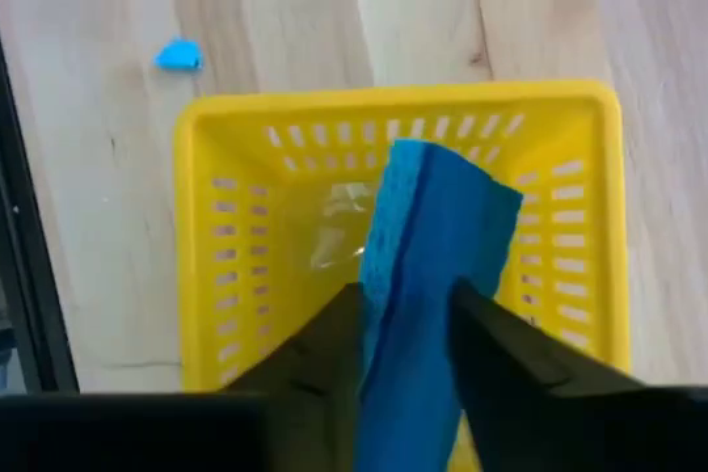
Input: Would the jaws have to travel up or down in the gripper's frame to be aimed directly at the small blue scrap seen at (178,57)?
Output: Up.
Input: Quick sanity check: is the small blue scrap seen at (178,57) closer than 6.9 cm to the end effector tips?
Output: No.
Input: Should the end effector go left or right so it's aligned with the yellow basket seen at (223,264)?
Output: Left.
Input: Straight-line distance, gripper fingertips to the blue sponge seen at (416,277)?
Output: About 1.5 cm.
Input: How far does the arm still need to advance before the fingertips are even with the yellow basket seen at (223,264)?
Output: About 2.2 cm.
